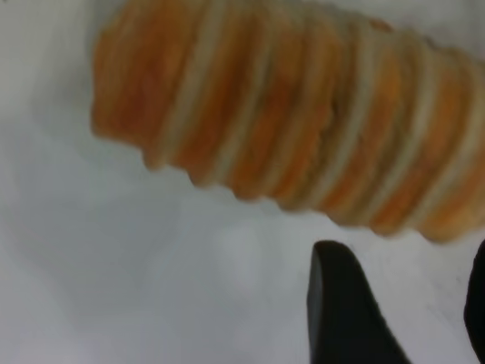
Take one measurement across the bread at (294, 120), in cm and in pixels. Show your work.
Physical size ≈ 7.0 cm
Edge pixels: (270, 198), (330, 4)
Size in the image = sqrt((330 - 270)^2 + (198 - 4)^2) = 203 px
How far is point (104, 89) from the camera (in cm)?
16.0
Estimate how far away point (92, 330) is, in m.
0.231
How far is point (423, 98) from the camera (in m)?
0.167
